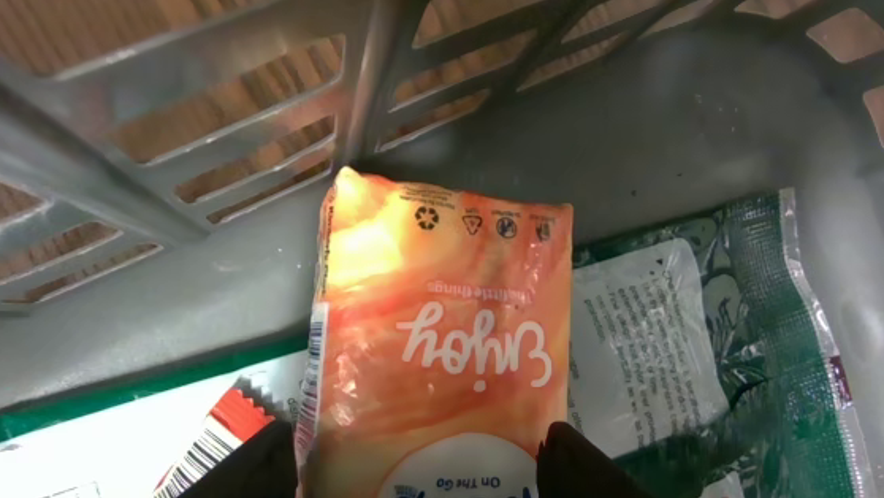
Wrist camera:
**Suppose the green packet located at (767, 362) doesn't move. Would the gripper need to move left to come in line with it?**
No.

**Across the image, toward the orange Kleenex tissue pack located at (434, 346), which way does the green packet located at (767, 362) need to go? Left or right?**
Left.

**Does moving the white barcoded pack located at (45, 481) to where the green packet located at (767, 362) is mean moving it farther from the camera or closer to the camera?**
Farther.

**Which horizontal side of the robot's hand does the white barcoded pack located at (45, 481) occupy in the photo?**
Left.

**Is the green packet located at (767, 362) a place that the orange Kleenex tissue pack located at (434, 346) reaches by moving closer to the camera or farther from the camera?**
Farther.

